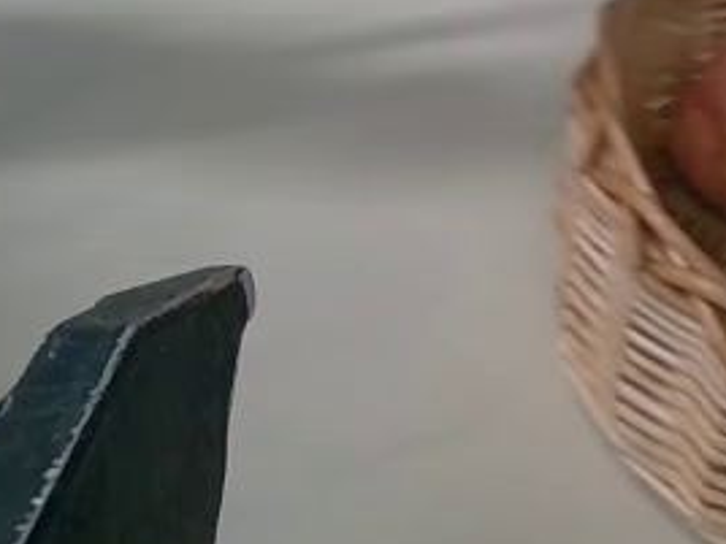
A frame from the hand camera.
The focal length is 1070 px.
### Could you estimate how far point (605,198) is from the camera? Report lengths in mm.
It's roughly 264 mm from the lens.

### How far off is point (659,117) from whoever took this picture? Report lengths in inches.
Somewhere near 13.6 in.

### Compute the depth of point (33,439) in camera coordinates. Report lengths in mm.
Around 69 mm.

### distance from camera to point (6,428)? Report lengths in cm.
Estimated at 7.1 cm.

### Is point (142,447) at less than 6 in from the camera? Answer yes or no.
Yes

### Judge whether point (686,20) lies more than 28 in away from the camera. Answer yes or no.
No

